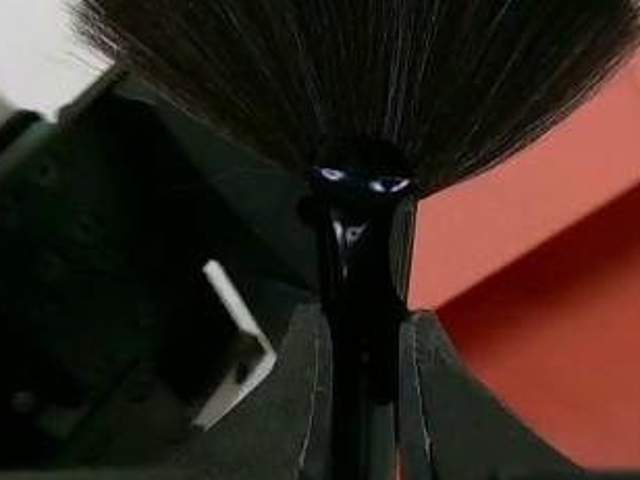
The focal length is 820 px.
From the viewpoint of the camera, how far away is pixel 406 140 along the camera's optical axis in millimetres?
126

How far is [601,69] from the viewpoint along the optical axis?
0.382ft

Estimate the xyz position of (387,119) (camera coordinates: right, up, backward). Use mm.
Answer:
(11, 19, -125)

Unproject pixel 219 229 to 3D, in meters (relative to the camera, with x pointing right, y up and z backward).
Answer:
(-0.020, 0.002, -0.171)

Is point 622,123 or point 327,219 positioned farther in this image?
point 622,123

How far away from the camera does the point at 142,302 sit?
6.73 inches

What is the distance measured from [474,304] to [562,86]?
0.320m

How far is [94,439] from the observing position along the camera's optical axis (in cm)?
16.8

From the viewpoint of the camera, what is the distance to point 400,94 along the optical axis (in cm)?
12.3

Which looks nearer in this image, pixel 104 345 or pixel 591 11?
pixel 591 11

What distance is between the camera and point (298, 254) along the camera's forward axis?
0.545ft

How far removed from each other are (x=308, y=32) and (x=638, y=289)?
310 mm

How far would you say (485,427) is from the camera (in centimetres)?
9.1

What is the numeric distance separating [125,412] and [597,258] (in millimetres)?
290

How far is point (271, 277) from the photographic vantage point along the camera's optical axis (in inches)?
6.78

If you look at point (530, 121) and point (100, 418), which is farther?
point (100, 418)

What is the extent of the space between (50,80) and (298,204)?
0.609m
